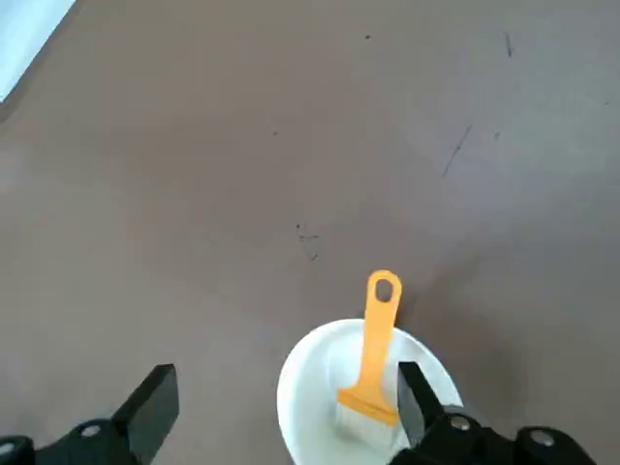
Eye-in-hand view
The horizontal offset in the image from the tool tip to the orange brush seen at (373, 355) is 0.048m to the right.
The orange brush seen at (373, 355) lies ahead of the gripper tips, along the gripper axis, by 0.083m.
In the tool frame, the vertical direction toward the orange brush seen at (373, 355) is down.
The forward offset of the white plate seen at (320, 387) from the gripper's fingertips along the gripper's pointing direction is 0.109m.
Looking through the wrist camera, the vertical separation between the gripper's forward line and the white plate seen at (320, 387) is 0.070m down.
